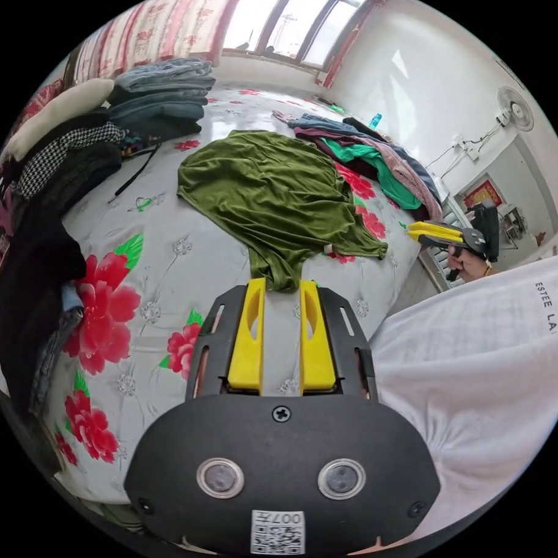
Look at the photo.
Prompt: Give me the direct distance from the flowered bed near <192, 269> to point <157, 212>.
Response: 0.155 meters.

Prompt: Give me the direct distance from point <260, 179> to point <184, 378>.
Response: 0.405 meters.

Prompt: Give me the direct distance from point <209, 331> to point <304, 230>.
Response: 0.286 meters.

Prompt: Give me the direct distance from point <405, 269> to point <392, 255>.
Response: 0.062 meters.

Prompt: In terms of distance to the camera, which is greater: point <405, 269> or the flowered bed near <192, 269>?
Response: Point <405, 269>.

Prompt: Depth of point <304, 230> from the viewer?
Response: 0.325 meters.

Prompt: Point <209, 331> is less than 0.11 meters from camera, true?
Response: Yes.

